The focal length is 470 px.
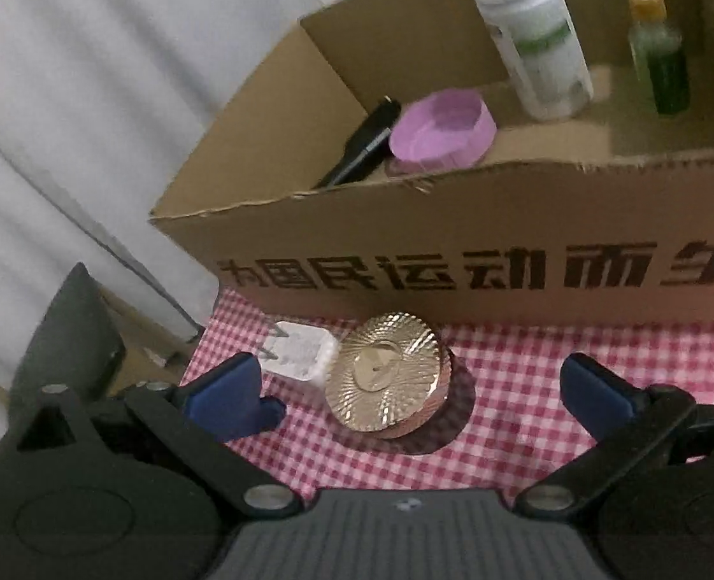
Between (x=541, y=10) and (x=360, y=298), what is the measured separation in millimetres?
202

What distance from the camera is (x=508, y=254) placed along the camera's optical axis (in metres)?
0.18

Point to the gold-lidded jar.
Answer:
[386,383]

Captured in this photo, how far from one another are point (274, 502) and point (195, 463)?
1.6 centimetres

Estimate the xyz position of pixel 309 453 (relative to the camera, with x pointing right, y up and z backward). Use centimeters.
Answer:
(-2.8, -9.3, -25.8)

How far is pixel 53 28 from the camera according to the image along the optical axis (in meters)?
0.88

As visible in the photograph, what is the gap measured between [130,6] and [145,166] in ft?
1.48

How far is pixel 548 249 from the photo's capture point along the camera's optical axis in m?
0.17

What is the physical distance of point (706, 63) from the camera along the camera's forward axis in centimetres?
23.5

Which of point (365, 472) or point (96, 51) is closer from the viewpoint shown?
point (365, 472)

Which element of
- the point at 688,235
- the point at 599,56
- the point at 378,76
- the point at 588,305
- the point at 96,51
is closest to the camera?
the point at 688,235

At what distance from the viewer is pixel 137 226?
1.18 meters

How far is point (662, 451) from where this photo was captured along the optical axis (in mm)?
66

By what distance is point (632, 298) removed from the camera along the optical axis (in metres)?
0.18

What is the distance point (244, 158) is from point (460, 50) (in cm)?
18.1

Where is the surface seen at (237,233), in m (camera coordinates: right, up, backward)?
(-0.062, 0.028, -0.240)

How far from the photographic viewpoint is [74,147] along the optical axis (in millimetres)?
1000

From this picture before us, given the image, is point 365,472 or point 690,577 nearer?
point 690,577
